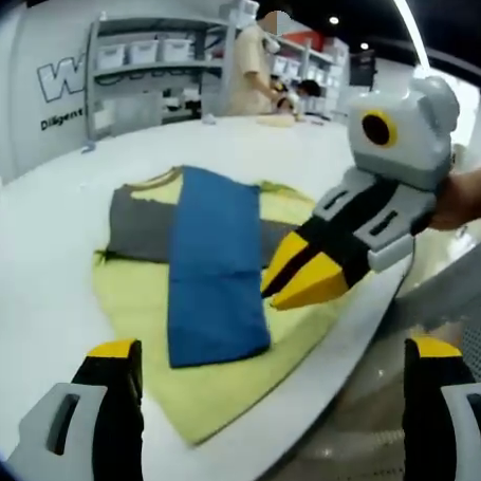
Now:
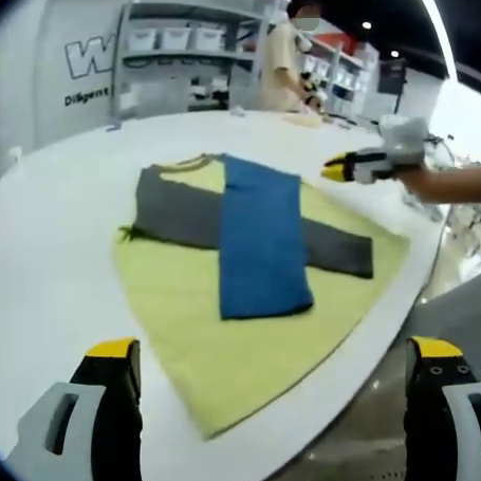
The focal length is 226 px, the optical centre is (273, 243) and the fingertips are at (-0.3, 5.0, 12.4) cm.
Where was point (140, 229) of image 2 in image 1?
[112, 251]
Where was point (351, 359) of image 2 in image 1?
[330, 358]
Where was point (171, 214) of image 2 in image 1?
[142, 232]
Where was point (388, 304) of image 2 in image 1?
[365, 299]
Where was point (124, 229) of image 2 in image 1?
[99, 252]
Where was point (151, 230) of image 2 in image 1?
[123, 251]
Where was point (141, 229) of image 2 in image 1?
[113, 251]
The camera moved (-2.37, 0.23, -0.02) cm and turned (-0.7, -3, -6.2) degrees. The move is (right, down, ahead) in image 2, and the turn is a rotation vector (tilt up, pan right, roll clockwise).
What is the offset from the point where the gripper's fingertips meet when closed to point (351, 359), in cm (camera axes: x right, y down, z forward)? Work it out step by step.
In image 1: (330, 358)
Lens distortion: too large to triangulate
Estimated depth ≈ 17.7 cm
Right of the camera ≈ 7.1 cm
Down from the camera ≈ 10.6 cm
Offset = (right, down, depth) − fingertips = (7.1, 10.6, 17.7) − (-0.3, 5.0, 12.4) = (7.4, 5.6, 5.3) cm
Between the fingers? no
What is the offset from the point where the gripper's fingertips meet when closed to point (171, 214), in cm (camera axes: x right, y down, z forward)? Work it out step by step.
In image 1: (142, 232)
Lens distortion: too large to triangulate
Estimated depth ≈ 28.4 cm
Right of the camera ≈ -13.9 cm
Down from the camera ≈ -4.0 cm
Offset = (right, down, depth) − fingertips = (-13.9, -4.0, 28.4) − (-0.3, 5.0, 12.4) = (-13.6, -9.0, 16.0) cm
Between the fingers? no
